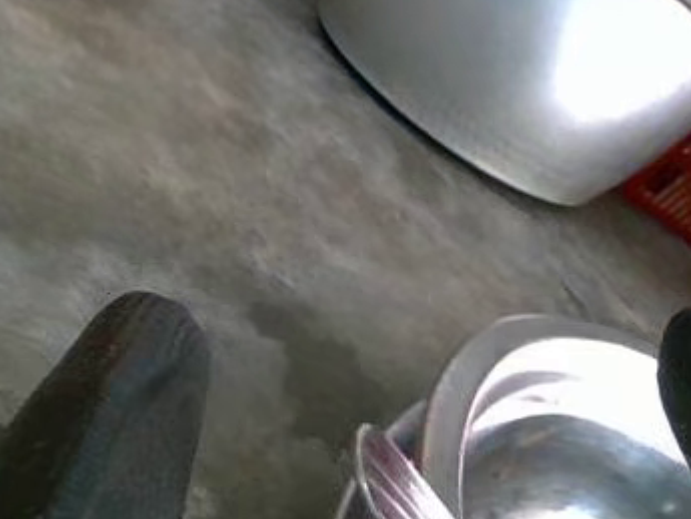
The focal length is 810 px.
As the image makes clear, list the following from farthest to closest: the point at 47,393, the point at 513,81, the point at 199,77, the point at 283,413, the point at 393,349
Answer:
1. the point at 513,81
2. the point at 199,77
3. the point at 393,349
4. the point at 283,413
5. the point at 47,393

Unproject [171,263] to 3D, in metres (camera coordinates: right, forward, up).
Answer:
(-0.041, 0.194, -0.001)

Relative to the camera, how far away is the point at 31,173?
18.7cm

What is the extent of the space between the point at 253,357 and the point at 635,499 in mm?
89

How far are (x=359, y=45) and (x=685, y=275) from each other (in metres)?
0.236

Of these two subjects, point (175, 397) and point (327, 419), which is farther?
point (327, 419)

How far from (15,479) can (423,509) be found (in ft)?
0.154

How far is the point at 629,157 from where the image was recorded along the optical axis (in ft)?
1.193

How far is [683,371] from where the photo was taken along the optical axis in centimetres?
9.4

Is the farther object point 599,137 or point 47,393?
point 599,137

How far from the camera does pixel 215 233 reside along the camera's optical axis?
0.700 feet

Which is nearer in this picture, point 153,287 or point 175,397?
point 175,397

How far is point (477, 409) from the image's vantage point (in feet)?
0.441

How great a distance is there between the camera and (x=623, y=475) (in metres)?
0.172

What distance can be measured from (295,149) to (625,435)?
0.153 meters

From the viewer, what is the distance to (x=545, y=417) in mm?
159

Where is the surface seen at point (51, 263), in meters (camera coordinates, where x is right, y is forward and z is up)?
(-0.061, 0.170, -0.001)

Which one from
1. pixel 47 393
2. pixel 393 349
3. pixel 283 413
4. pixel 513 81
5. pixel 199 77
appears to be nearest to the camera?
pixel 47 393

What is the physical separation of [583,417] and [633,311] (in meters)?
0.212

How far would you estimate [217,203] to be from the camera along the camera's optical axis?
0.225 m

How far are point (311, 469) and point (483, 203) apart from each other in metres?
0.203

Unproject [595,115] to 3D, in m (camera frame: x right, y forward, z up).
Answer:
(0.104, 0.335, 0.060)

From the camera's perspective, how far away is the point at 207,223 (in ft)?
0.704
